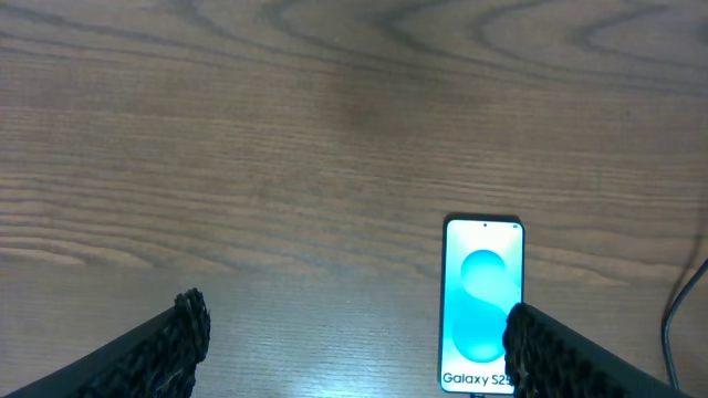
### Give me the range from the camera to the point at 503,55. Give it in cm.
approximately 35.6 centimeters

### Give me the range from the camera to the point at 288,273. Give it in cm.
approximately 33.0 centimeters

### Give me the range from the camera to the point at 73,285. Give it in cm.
approximately 32.2 centimeters

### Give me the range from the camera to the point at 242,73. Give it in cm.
approximately 34.3 centimeters

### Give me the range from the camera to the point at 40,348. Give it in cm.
approximately 31.7 centimeters

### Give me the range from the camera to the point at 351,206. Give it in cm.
approximately 33.7 centimeters

